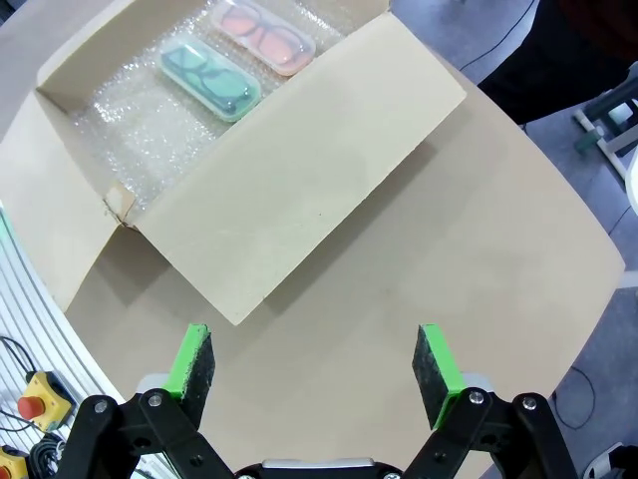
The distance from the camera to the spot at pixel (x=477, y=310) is 38 cm.
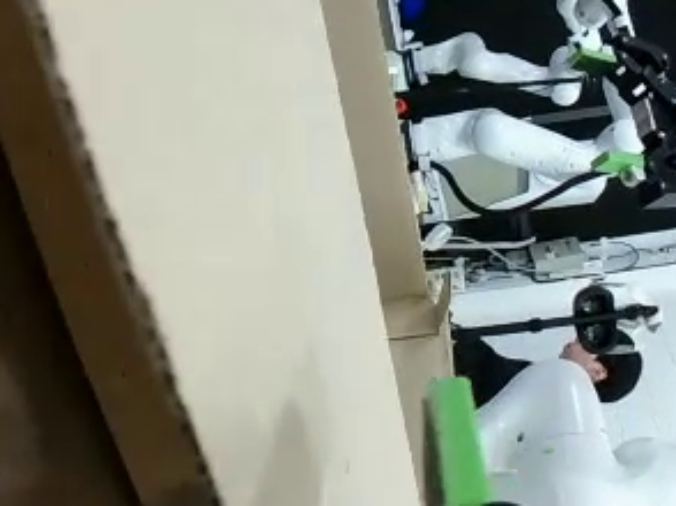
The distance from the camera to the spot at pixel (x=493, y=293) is 530 cm.
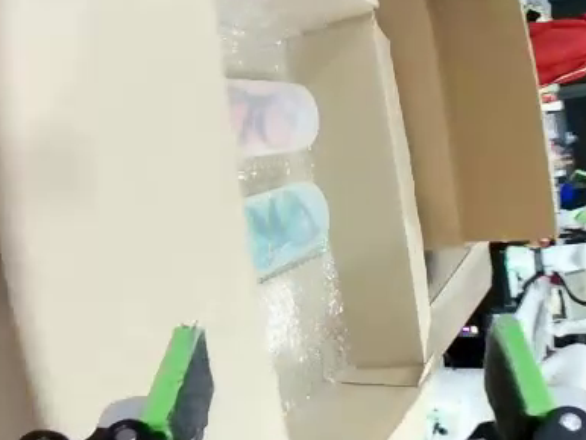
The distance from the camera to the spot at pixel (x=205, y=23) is 27 cm.
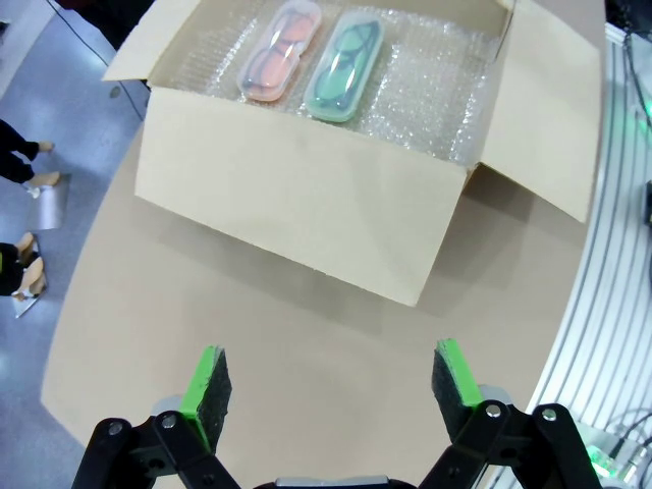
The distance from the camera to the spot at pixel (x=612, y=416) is 32 cm.
